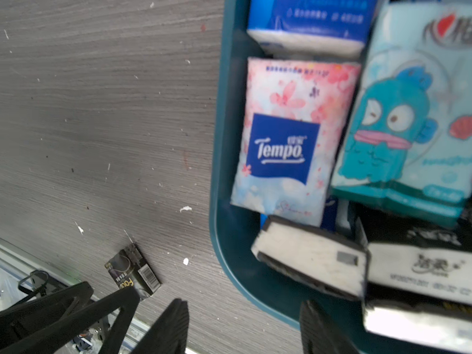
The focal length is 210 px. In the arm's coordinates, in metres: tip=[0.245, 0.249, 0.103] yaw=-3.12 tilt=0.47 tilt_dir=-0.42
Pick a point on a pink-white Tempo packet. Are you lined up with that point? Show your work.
Pink-white Tempo packet: at (286, 143)
Where the gripper would land: (296, 224)
Error right in the image ≈ 0.004 m
Error up in the image ≈ 0.068 m
Image right, in the arm's axes = (cos(yaw), sin(yaw)) = (cos(-3.12), sin(-3.12)) = (-1.000, -0.022)
Image up, in the arm's axes = (-sin(yaw), cos(yaw)) = (0.022, -1.000)
Move = error right × image right + error up × image up = 0.004 × (-1.000, -0.022) + 0.068 × (0.022, -1.000) = (-0.003, -0.068) m
Goal = tip + move = (0.245, 0.249) + (-0.003, -0.068) = (0.242, 0.181) m
Length of the move = √((-0.003)² + (-0.068)²) = 0.068 m
Lined up (within 0.02 m)? 0.068 ≥ 0.02, so no
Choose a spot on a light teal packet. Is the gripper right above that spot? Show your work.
Light teal packet: at (429, 113)
Where the gripper would land: (296, 224)
Error right in the image ≈ 0.058 m
Error up in the image ≈ 0.080 m
Image right, in the arm's axes = (cos(yaw), sin(yaw)) = (cos(-3.12), sin(-3.12)) = (-1.000, -0.022)
Image up, in the arm's axes = (-sin(yaw), cos(yaw)) = (0.022, -1.000)
Move = error right × image right + error up × image up = 0.058 × (-1.000, -0.022) + 0.080 × (0.022, -1.000) = (-0.056, -0.081) m
Goal = tip + move = (0.245, 0.249) + (-0.056, -0.081) = (0.189, 0.168) m
Length of the move = √((-0.056)² + (-0.081)²) = 0.098 m
Lined up (within 0.02 m)? 0.098 ≥ 0.02, so no
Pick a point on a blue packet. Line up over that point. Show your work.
Blue packet: at (309, 26)
Where the gripper would land: (296, 224)
Error right in the image ≈ 0.012 m
Error up in the image ≈ 0.112 m
Image right, in the arm's axes = (cos(yaw), sin(yaw)) = (cos(-3.12), sin(-3.12)) = (-1.000, -0.022)
Image up, in the arm's axes = (-sin(yaw), cos(yaw)) = (0.022, -1.000)
Move = error right × image right + error up × image up = 0.012 × (-1.000, -0.022) + 0.112 × (0.022, -1.000) = (-0.010, -0.112) m
Goal = tip + move = (0.245, 0.249) + (-0.010, -0.112) = (0.235, 0.137) m
Length of the move = √((-0.010)² + (-0.112)²) = 0.112 m
Lined up to begin with (within 0.02 m)? 0.112 ≥ 0.02, so no
